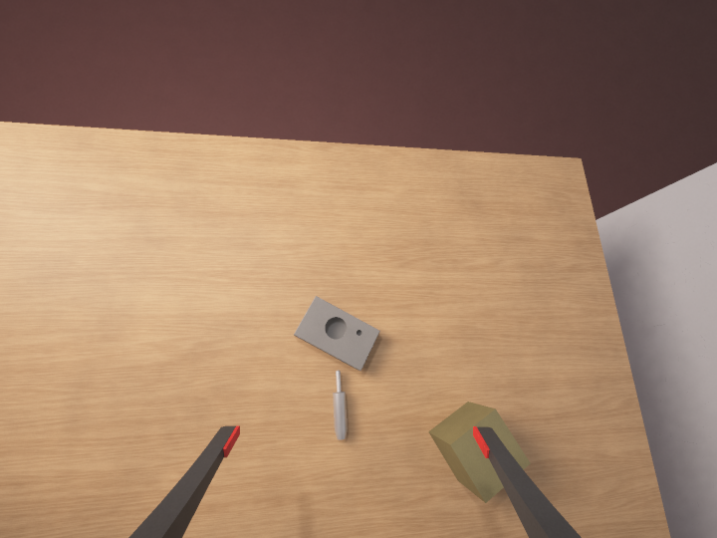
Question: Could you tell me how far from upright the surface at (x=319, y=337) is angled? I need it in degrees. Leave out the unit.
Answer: 90

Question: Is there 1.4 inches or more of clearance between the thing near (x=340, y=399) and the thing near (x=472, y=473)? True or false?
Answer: true

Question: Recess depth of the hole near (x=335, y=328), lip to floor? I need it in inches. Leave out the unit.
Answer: 0.4

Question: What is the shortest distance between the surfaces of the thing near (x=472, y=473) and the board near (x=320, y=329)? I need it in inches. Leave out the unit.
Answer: 3.2

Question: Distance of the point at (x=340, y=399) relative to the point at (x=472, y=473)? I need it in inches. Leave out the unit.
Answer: 4.4

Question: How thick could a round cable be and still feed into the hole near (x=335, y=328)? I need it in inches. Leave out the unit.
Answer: 0.7

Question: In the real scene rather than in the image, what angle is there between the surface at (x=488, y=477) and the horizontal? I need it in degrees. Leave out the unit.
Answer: 0

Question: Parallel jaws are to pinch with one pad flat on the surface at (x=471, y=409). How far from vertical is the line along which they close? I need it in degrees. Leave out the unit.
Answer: 90

